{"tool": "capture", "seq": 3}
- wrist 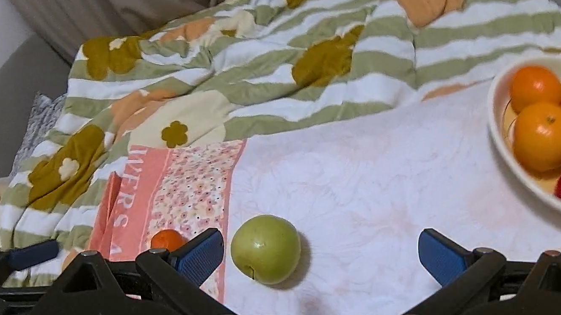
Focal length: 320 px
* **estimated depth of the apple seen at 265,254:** 0.221 m
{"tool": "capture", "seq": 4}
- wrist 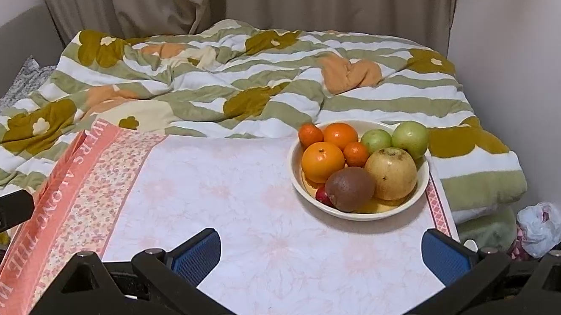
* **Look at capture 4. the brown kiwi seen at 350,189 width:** 0.058 m
